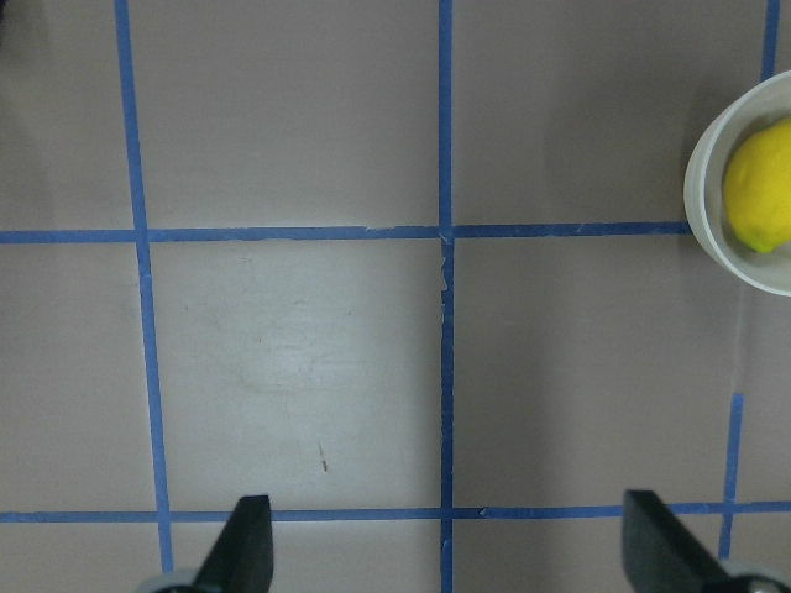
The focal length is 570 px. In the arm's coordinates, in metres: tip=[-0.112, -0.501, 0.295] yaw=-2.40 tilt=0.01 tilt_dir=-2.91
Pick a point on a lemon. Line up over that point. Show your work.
Lemon: at (757, 188)
Going straight down, the gripper lands at: (413, 325)
Gap right in the picture ≈ 0.240 m
Gap up in the picture ≈ 0.101 m
Picture right, in the arm's axes = (cos(yaw), sin(yaw)) = (cos(-2.40), sin(-2.40)) = (-0.737, -0.675)
Picture up, in the arm's axes = (-sin(yaw), cos(yaw)) = (0.675, -0.737)
Move = gap right · picture right + gap up · picture up = 0.240 · (-0.737, -0.675) + 0.101 · (0.675, -0.737) = (-0.109, -0.236) m
New position = tip + move = (-0.112, -0.501) + (-0.109, -0.236) = (-0.221, -0.737) m
Distance to move = √((-0.109)² + (-0.236)²) = 0.260 m
Already lined up (within 0.02 m)? 0.260 ≥ 0.02, so no
